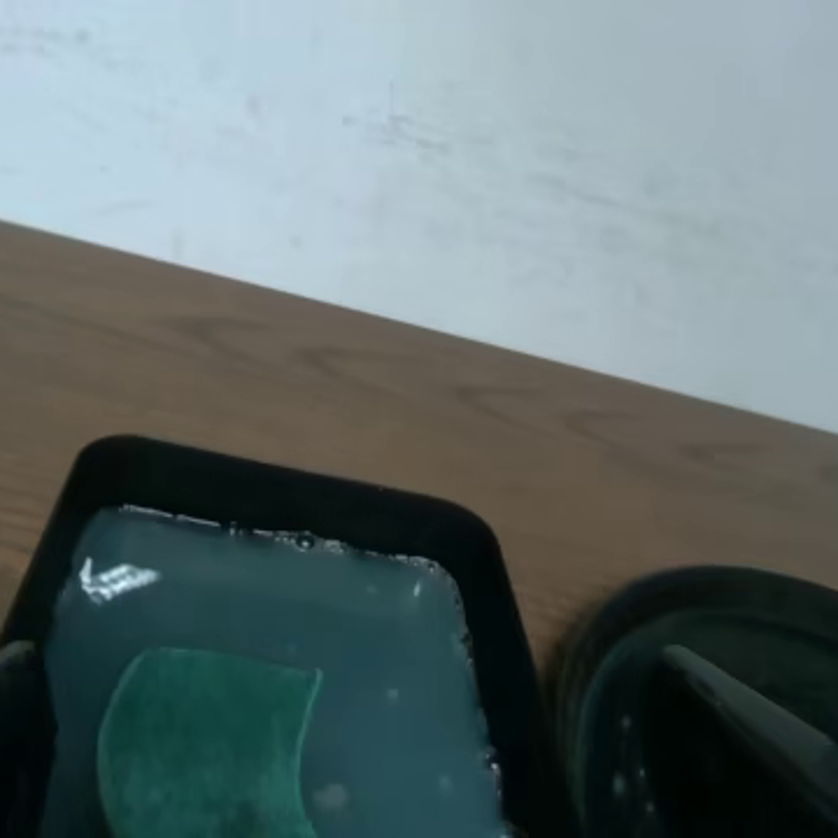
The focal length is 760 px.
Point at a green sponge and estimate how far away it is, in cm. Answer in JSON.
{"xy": [210, 711], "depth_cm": 24.0}
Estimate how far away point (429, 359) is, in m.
0.580
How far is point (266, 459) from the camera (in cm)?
41.3
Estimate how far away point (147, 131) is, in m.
0.539
